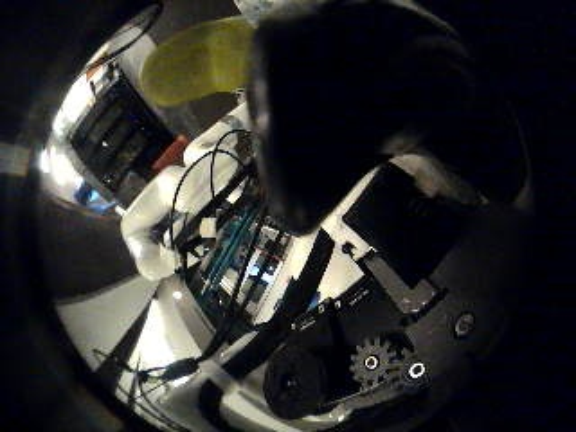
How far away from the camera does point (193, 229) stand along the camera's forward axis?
25.2 cm

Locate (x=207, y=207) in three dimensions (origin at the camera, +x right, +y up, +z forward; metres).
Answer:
(-0.162, 0.010, 0.263)

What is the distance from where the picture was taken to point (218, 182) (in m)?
0.335

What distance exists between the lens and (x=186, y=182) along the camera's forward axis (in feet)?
0.815

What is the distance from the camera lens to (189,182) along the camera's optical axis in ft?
0.835

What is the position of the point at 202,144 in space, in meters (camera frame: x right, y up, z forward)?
(-0.222, 0.181, 0.308)

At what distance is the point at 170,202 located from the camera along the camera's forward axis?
0.861 ft

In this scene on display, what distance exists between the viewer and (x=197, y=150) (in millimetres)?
298

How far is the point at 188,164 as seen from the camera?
1.036 feet

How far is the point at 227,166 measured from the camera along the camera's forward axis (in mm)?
341

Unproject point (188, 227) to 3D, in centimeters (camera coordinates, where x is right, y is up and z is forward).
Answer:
(-20.3, -3.1, 24.8)

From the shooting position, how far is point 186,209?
10.39 inches
